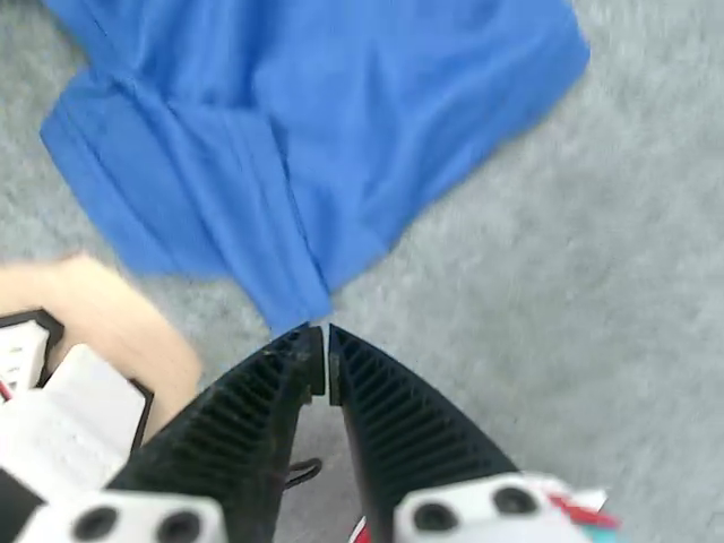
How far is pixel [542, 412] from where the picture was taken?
31.4 cm.
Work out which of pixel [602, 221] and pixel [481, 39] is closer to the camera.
Pixel [481, 39].
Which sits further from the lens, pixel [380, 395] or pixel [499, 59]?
Pixel [499, 59].
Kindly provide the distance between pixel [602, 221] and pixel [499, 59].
10.5 cm.
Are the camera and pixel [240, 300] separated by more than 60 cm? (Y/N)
N.
